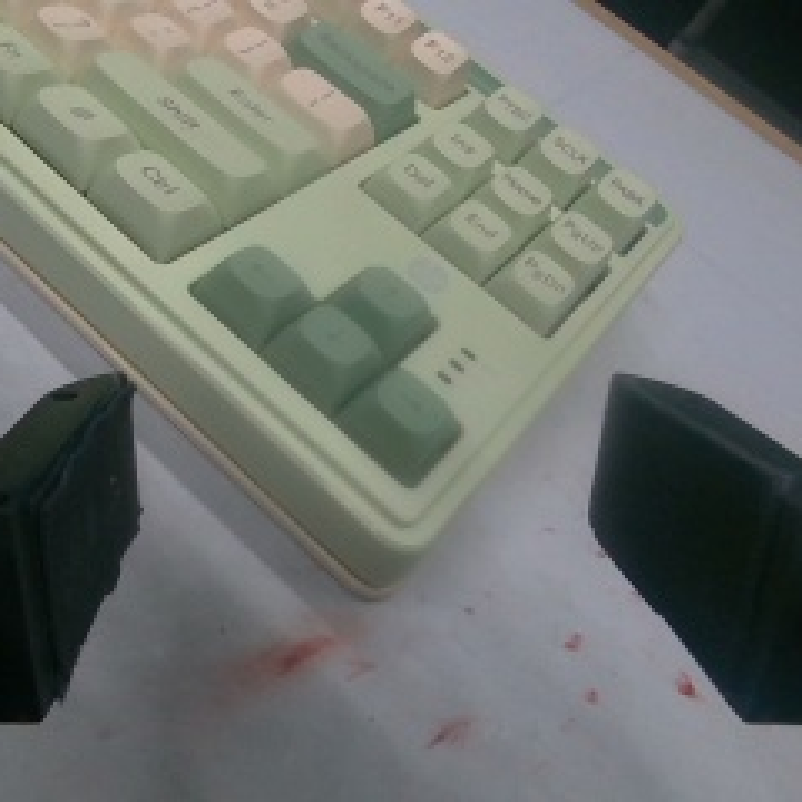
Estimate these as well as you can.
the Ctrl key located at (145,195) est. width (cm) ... 2.2
